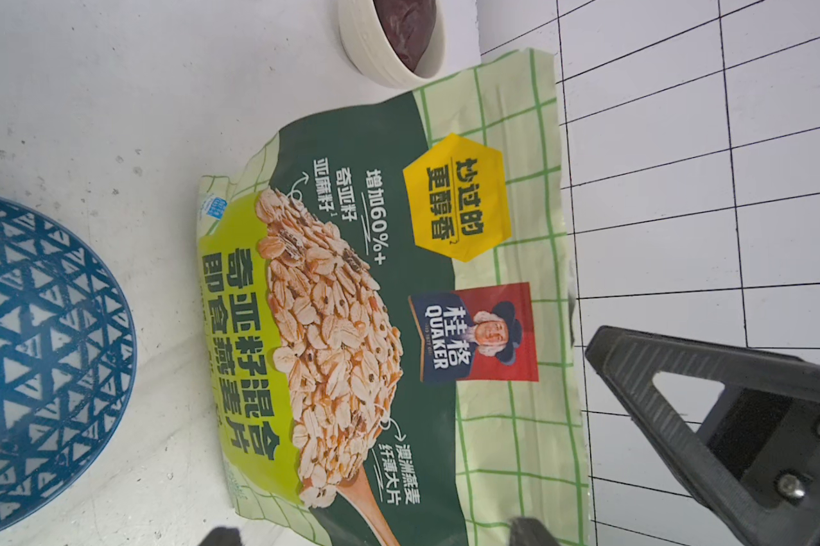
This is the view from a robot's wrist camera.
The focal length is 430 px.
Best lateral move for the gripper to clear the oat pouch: left.
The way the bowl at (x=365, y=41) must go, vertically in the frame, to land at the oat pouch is down.
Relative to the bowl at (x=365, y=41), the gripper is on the left.
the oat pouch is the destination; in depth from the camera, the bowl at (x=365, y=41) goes closer
